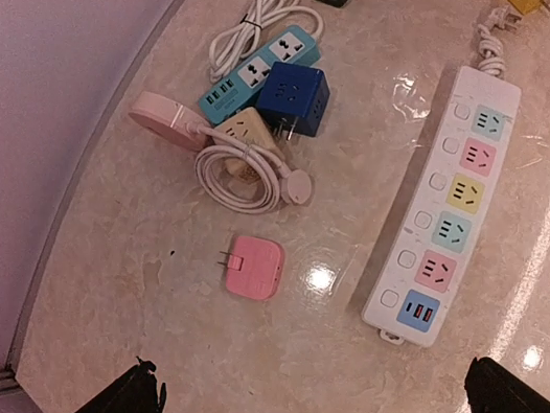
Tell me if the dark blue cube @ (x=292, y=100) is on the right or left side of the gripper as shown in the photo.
Left
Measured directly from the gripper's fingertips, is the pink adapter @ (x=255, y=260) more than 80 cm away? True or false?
False
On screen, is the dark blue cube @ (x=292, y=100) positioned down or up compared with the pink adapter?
Up
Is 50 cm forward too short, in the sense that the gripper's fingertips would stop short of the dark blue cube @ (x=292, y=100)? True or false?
False
